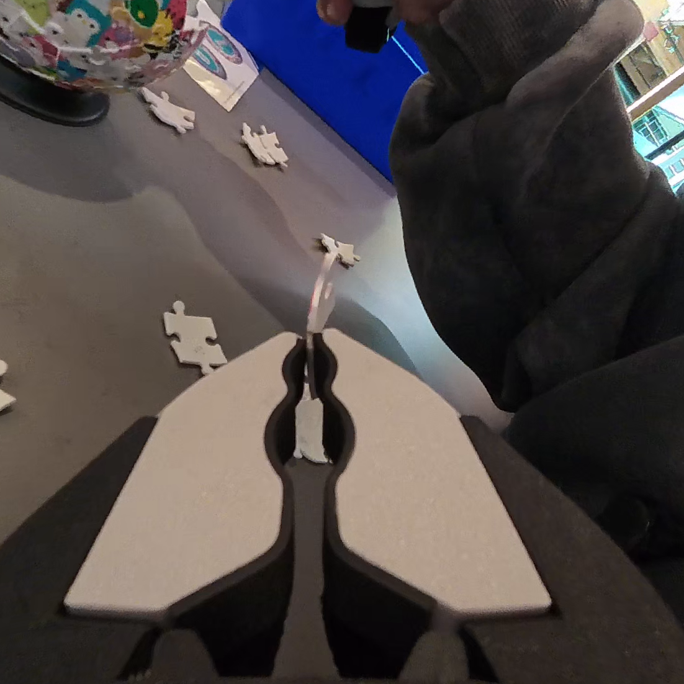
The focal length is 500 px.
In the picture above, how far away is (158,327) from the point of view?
22.6 cm

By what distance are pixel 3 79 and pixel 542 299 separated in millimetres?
328

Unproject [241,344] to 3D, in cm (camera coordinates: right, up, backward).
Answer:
(-5.5, -0.3, -26.2)

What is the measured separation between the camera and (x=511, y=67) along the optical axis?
271 millimetres

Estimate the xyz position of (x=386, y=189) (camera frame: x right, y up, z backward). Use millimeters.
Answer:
(46, 170, -593)

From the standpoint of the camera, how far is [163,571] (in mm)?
64

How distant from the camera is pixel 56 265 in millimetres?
203

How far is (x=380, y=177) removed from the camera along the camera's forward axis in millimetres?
600

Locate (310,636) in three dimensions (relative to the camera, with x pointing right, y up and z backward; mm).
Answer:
(-14, -121, -195)

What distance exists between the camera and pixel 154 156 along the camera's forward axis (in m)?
0.296

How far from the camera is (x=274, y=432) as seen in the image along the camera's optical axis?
9.1cm

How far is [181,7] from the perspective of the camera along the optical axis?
0.216 metres

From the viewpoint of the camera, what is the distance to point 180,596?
6.1 cm
